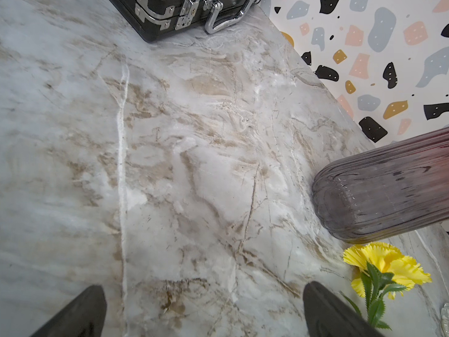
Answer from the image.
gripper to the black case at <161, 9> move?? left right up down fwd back left: 4.1 cm, up: 13.3 cm, forward: 18.8 cm
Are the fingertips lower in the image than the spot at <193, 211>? yes
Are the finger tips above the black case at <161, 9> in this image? no
